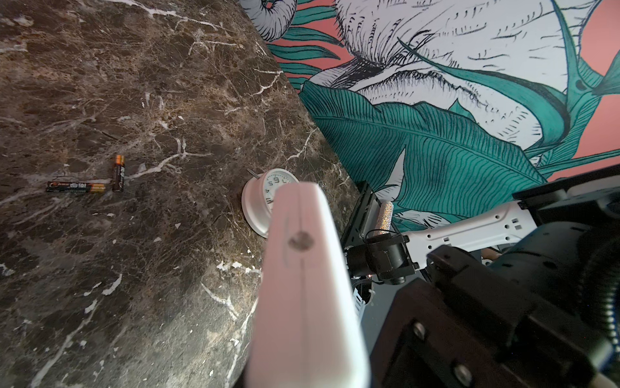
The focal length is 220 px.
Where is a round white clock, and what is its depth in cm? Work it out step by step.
Pixel: (261, 186)
Endpoints: (248, 223), (280, 168)
Apparent size = √((280 − 248)² + (223 − 168)²) = 64 px
Physical size ≈ 10.4 cm
Depth = focal length × physical size / apparent size = 220 × 10.4 / 64 = 35.8 cm
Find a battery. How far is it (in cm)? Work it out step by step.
Pixel: (119, 165)
Endpoints: (117, 192), (119, 154)
Apparent size = √((119 − 117)² + (192 − 154)²) = 38 px
Physical size ≈ 4.4 cm
Depth = focal length × physical size / apparent size = 220 × 4.4 / 38 = 25.5 cm
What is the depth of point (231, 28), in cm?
51.6
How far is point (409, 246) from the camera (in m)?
0.408
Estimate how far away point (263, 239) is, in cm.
38.1
